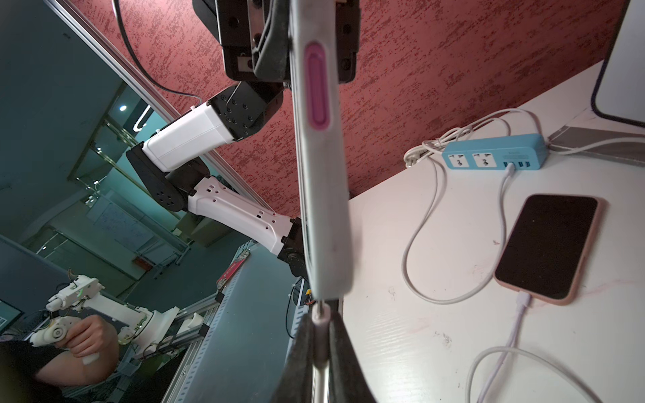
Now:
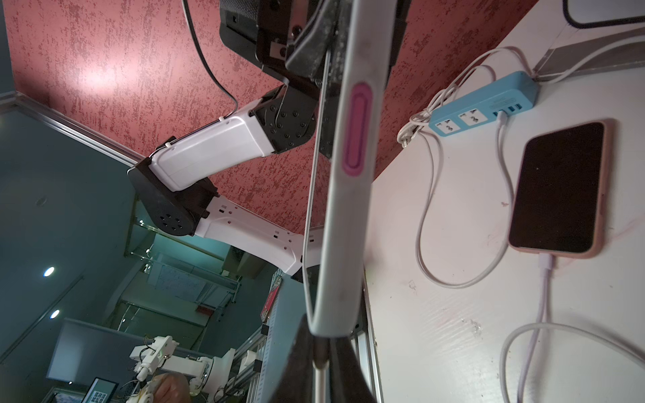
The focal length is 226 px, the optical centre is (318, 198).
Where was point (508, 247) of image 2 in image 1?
[492, 279]
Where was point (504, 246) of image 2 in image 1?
[488, 278]
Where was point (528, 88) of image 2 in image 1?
[541, 151]
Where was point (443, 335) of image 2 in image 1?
[413, 341]
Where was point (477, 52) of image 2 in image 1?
[497, 106]
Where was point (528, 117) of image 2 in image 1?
[533, 176]
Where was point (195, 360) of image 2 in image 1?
[133, 308]
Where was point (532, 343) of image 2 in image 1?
[498, 363]
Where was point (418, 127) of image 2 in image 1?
[427, 152]
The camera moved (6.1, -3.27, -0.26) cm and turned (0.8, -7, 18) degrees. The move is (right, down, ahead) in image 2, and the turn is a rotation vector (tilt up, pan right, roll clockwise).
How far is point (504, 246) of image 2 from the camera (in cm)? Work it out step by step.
In image 1: (488, 278)
Lens distortion: small
Without the rotation = (488, 278) rotated by (-0.8, 7, -18) degrees = (556, 223)
Shift in x = 556 − 504 = 52 px
Pixels from centre = 556 − 318 = 238 px
Depth = (focal length × move right − pixels from centre × move ahead) ÷ shift = (226 × 6.1 − 238 × (-0.26)) ÷ 52 = (1378.6 − (-61.88)) ÷ 52 = 1440.48 ÷ 52 = 27.7 cm
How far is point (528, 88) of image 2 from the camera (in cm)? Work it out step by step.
In image 1: (541, 151)
Lens distortion: small, but non-square pixels can throw off triangulation
Estimated depth ≈ 33.0 cm
